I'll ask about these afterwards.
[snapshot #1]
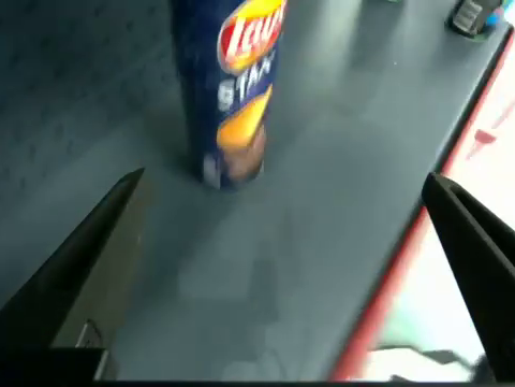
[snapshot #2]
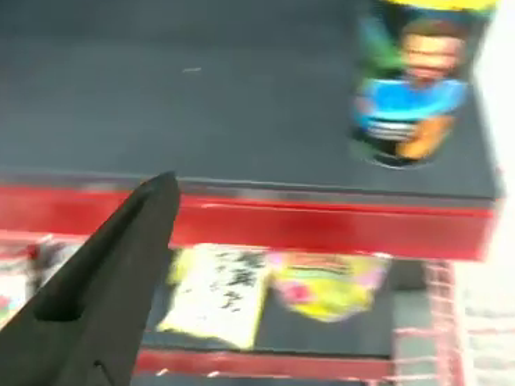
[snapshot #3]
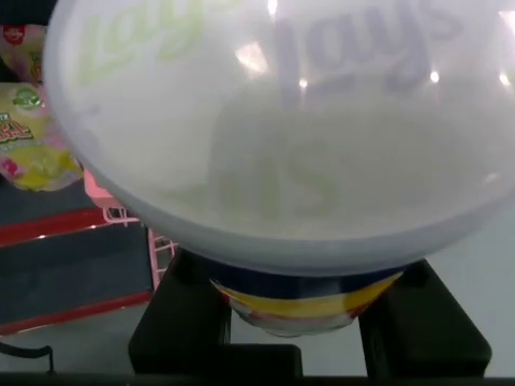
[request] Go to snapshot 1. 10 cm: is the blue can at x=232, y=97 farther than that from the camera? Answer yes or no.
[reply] yes
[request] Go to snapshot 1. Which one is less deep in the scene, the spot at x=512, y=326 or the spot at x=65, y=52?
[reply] The spot at x=512, y=326 is closest.
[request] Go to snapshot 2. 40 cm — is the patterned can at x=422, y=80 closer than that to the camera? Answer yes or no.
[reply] yes
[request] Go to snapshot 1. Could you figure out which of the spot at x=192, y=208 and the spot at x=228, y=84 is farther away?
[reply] The spot at x=192, y=208 is more distant.
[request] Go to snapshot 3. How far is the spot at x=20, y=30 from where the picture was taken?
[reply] Around 59.6 cm.
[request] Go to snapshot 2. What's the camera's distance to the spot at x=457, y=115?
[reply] Depth: 30.2 cm.
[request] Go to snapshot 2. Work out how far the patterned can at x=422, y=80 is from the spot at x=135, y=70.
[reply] Approximately 22.1 cm.
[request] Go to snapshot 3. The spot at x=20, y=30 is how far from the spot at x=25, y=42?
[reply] Somewhere around 2.0 cm.
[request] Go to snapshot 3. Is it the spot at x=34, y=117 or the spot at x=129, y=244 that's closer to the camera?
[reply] I'd say the spot at x=34, y=117.
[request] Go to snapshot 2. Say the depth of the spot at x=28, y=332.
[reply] It's 7.8 cm away.
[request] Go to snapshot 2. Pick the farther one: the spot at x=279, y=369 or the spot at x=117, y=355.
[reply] The spot at x=279, y=369, it's more distant.
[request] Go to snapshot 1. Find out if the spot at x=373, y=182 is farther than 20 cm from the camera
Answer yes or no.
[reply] yes
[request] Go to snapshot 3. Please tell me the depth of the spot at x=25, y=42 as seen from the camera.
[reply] Roughly 60.0 cm.
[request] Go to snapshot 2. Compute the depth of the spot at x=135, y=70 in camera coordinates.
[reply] Its depth is about 35.8 cm.
